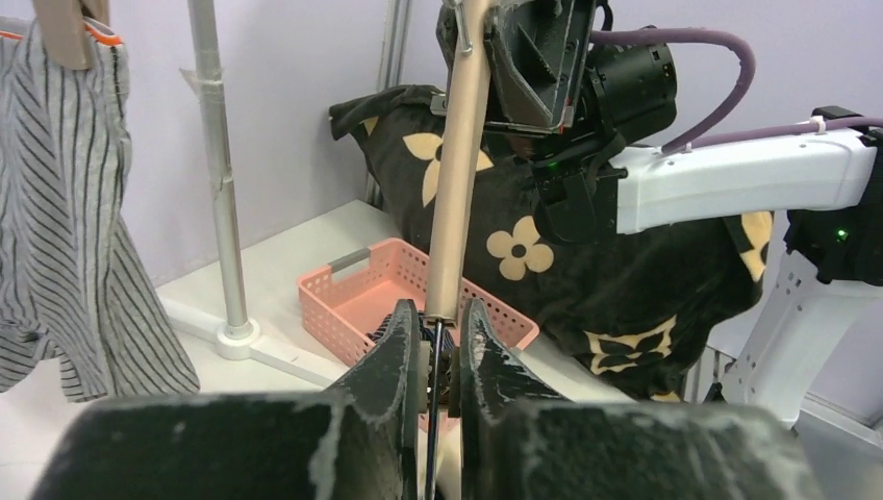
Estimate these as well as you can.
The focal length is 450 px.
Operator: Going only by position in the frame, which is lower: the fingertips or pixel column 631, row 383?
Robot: pixel column 631, row 383
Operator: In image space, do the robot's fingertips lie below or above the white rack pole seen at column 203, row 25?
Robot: below
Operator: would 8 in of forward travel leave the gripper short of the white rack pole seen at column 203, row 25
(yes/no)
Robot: yes
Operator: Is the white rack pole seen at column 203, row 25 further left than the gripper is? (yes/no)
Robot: yes
